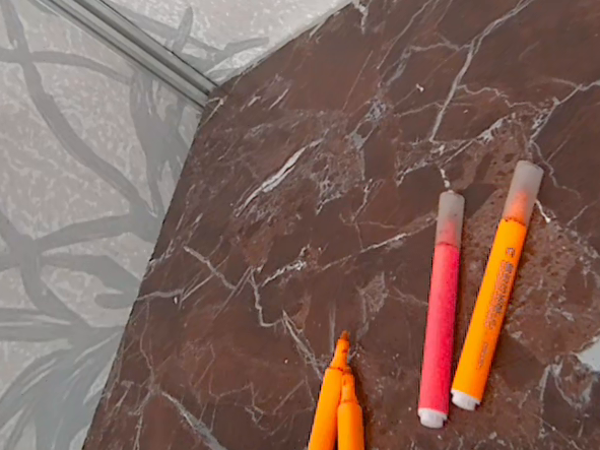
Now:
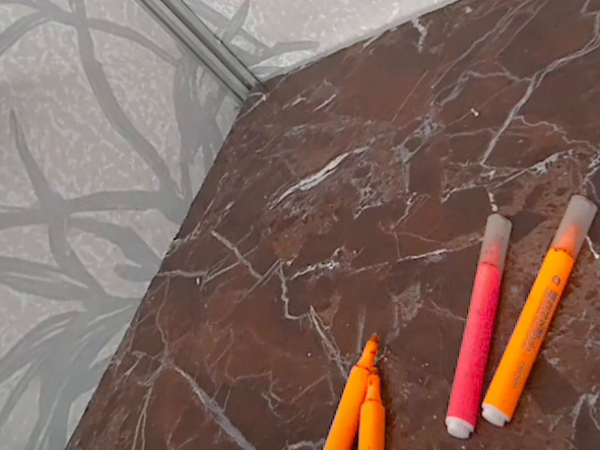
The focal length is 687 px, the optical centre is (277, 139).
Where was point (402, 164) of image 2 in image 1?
[356, 151]
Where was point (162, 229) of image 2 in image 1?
[139, 251]
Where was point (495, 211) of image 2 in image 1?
[448, 188]
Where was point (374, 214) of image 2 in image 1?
[334, 207]
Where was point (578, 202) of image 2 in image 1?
[524, 167]
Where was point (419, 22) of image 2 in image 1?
[360, 3]
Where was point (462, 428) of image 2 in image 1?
[435, 417]
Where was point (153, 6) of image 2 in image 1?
[97, 28]
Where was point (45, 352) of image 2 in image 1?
[35, 397]
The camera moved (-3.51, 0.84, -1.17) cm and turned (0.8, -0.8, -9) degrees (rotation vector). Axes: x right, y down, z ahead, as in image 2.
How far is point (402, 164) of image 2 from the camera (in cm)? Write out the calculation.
Match in image 1: (356, 151)
Lens distortion: small
Without the rotation = (356, 151) rotated by (-0.8, 0.8, 9) degrees = (362, 174)
Parallax in x = 362 - 402 = -40 px
Pixels from centre = 362 - 277 = 85 px
Depth = (focal length * move right - pixels from centre * move ahead) / parallax = (687 * (-3.51) - 85 * (-1.17)) / (-40) = (-2411.37 - (-99.45)) / (-40) = -2311.92 / (-40) = 57.8 cm
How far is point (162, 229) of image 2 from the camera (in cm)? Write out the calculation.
Match in image 1: (139, 251)
Lens distortion: small, but non-square pixels can throw off triangulation
Depth ~ 86.7 cm
